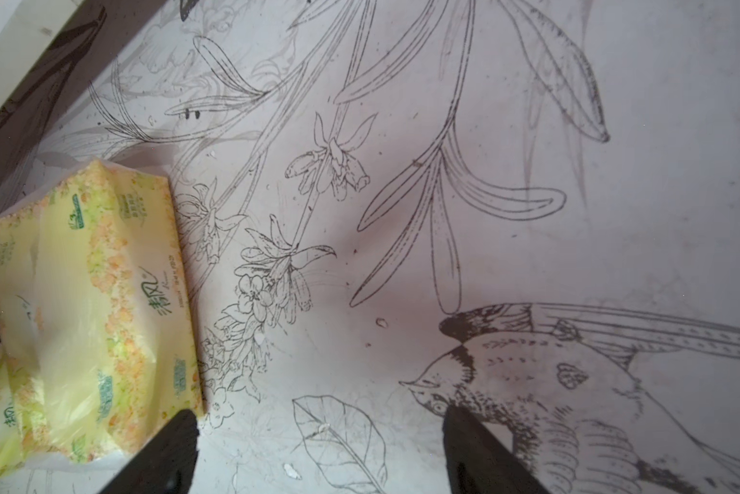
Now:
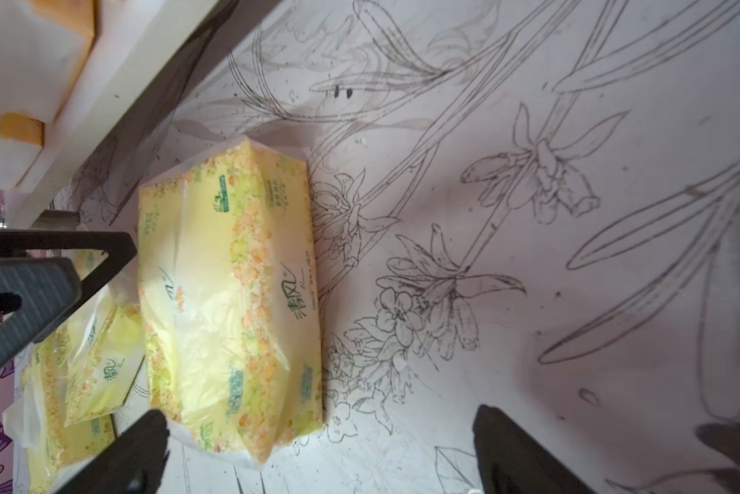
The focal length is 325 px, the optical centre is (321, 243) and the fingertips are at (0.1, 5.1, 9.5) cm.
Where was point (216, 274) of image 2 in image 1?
[75, 288]
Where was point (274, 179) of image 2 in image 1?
[129, 193]
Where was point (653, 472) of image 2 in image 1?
[422, 365]
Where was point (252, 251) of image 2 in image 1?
[108, 259]
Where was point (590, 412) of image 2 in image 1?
[384, 334]
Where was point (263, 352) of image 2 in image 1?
[129, 352]
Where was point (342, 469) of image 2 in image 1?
[225, 449]
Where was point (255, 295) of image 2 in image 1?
[115, 299]
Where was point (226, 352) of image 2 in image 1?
[94, 361]
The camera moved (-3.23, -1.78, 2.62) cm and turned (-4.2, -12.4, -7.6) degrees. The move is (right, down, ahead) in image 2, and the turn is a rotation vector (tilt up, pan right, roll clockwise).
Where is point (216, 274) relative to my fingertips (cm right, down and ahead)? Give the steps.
Match in image 1: (75, 288)
Lens distortion: small
Without the rotation = (75, 288) rotated by (4.2, 12.4, 7.6) degrees = (170, 235)
Parallax in x = 170 - 216 = -46 px
Pixels from centre = 170 - 321 = -151 px
Depth = (focal length * move right - pixels from centre * move ahead) / parallax = (325 * (-3.23) - (-151) * 2.62) / (-46) = (-1049.75 - (-395.62)) / (-46) = -654.13 / (-46) = 14.2 cm
Right of the camera = (x - centre x) * depth / focal length = (216 - 321) * 14.2 / 325 = -4.6 cm
Down from the camera = (y - centre y) * depth / focal length = (274 - 243) * 14.2 / 325 = 1.4 cm
From the fingertips = (right, down, depth) - fingertips = (-4.6, 1.4, 14.2) - (0.1, 5.1, 9.5) = (-4.7, -3.7, 4.7) cm
Between the fingers? no
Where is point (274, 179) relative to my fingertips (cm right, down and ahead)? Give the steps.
Match in image 1: (129, 193)
Lens distortion: small
Without the rotation = (129, 193) rotated by (4.2, 12.4, 7.6) degrees = (221, 155)
Parallax in x = 221 - 274 = -53 px
Pixels from centre = 221 - 321 = -100 px
Depth = (focal length * move right - pixels from centre * move ahead) / parallax = (325 * (-3.23) - (-100) * 2.62) / (-53) = (-1049.75 - (-262)) / (-53) = -787.75 / (-53) = 14.9 cm
Right of the camera ~ -2.1 cm
Down from the camera ~ -2.7 cm
From the fingertips = (right, down, depth) - fingertips = (-2.1, -2.7, 14.9) - (0.1, 5.1, 9.5) = (-2.2, -7.8, 5.4) cm
Between the fingers? no
